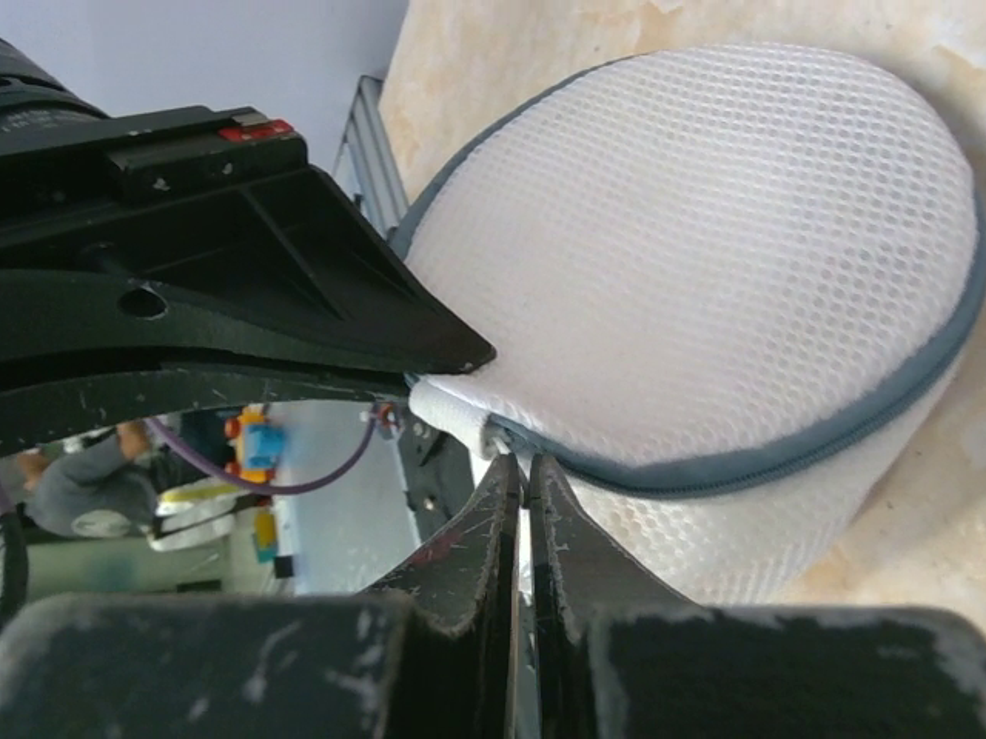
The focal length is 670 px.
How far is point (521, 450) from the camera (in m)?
0.159
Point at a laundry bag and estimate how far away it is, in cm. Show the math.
Location: (698, 239)
Opposite edges: (487, 130), (918, 425)
Apparent size = sqrt((918 - 487)^2 + (425 - 130)^2) = 522 px
Real size ≈ 15.8 cm
Depth = focal length * real size / apparent size = 670 * 15.8 / 522 = 20.3 cm
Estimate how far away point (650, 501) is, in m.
0.154
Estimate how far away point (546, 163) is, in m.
0.211
